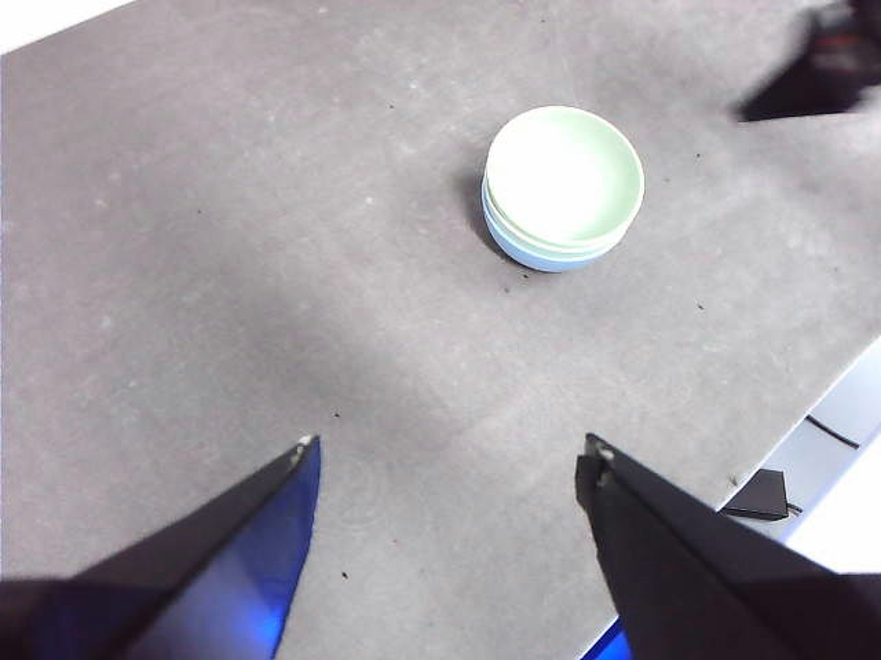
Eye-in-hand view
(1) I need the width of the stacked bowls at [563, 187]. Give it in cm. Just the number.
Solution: 15
